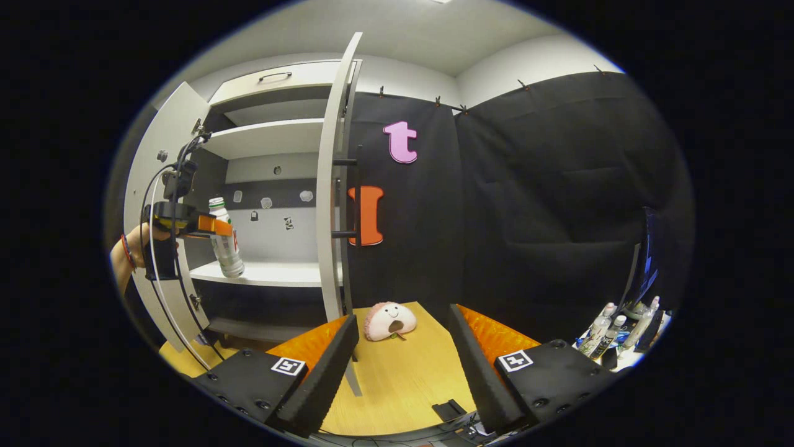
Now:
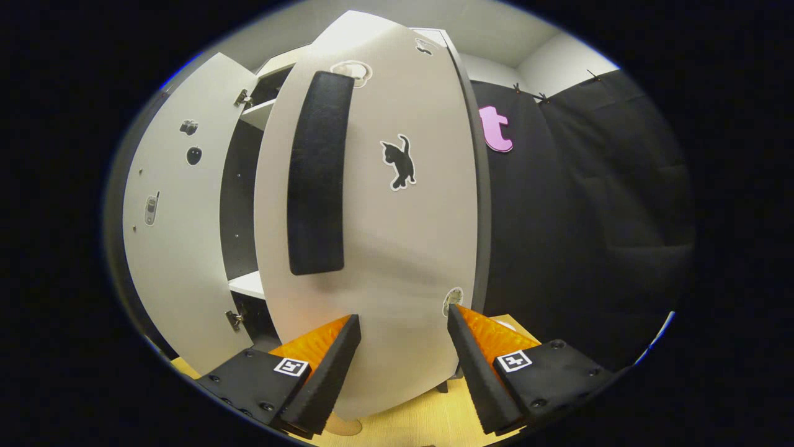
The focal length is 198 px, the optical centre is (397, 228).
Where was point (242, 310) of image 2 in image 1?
[200, 293]
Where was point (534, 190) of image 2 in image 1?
[432, 195]
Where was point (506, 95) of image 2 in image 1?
[424, 109]
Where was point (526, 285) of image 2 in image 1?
[428, 276]
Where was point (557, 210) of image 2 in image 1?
[455, 211]
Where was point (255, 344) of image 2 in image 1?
[211, 323]
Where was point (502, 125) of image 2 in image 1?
[410, 139]
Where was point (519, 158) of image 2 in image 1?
[420, 168]
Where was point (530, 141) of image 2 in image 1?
[434, 152]
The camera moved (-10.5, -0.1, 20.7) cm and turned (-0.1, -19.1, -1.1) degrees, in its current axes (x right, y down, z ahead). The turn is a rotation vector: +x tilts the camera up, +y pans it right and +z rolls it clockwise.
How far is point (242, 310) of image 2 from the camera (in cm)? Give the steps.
Same point in image 1: (200, 293)
Lens distortion: too large to triangulate
Depth by eye ≈ 35.3 cm
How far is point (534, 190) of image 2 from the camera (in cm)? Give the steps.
Same point in image 1: (432, 195)
Lens distortion: too large to triangulate
Depth by eye ≈ 78.2 cm
